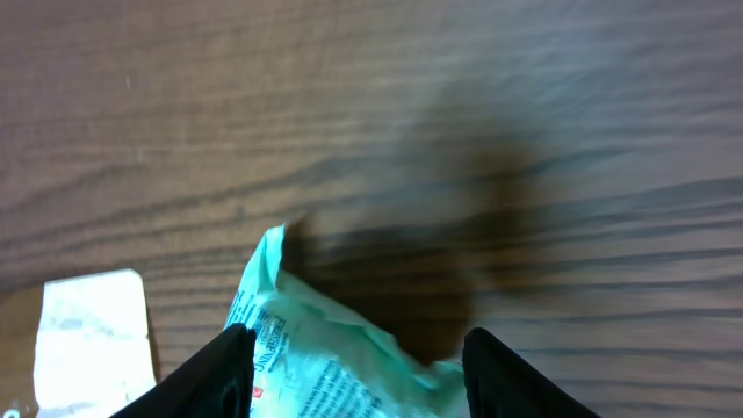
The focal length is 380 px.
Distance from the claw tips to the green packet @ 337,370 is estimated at 1.2 cm.
